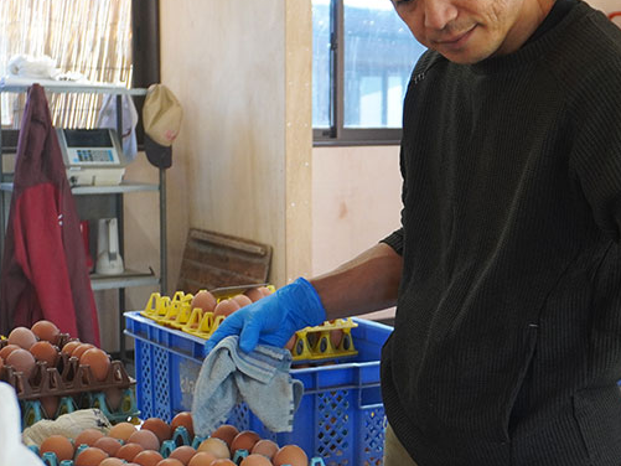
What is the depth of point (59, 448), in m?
1.75
